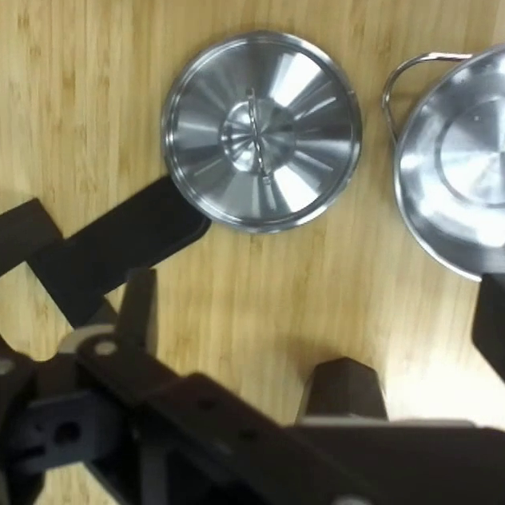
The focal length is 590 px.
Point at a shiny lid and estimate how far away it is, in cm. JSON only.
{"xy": [288, 170], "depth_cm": 36.0}
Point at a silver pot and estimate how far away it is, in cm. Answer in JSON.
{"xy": [499, 248], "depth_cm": 31.9}
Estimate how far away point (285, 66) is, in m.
0.34
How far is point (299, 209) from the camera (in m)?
0.36
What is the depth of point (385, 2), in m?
0.32
